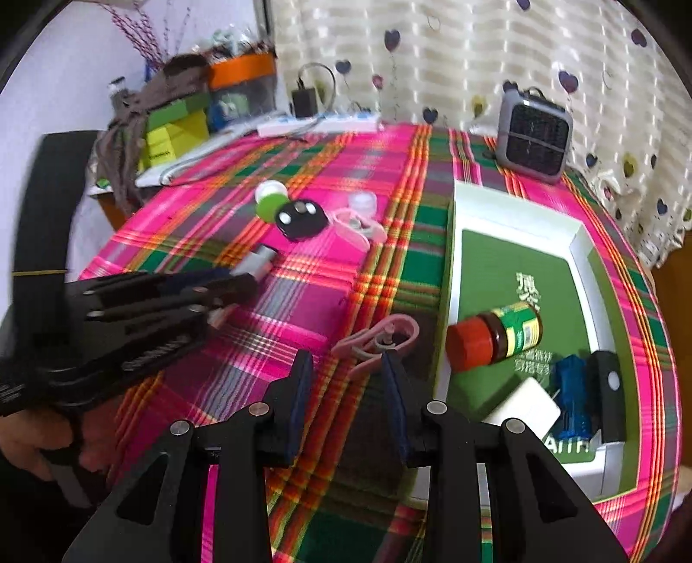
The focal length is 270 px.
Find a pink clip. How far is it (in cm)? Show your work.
Pixel: (354, 227)
Opposite edges: (348, 242), (365, 217)
Size in pixels = sqrt((365 - 348)**2 + (242 - 217)**2) = 30 px
Physical size ~ 2.5 cm
Distance from the camera = focal length * physical size / size in pixels = 270 * 2.5 / 30 = 22.5 cm
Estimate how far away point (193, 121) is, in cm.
49.2
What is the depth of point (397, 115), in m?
0.567
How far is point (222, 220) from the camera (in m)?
0.267
